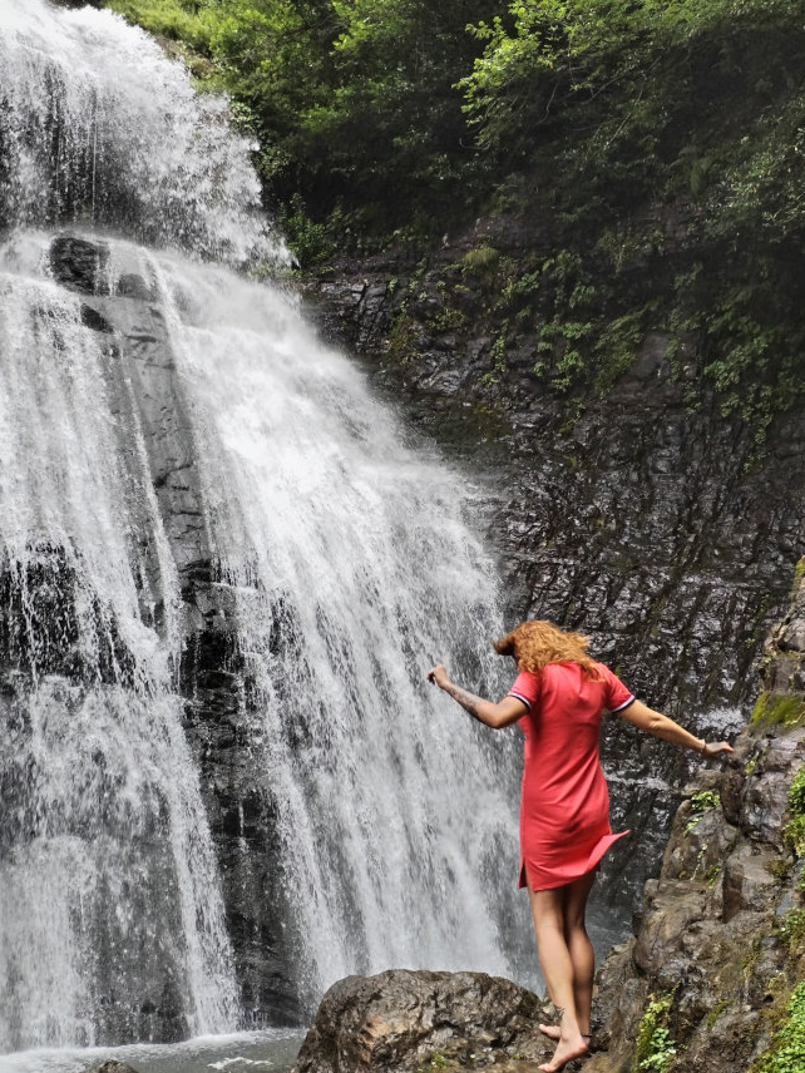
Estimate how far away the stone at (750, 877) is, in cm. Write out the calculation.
Opposite edges: (749, 842), (749, 910)
Actual size: about 25.9 cm
Size in pixels = 910 - 842 = 68 px
Focal length: about 1010 px
Distance from the camera = focal length * actual size / size in pixels = 1010 * 25.9 / 68 = 384.7 cm
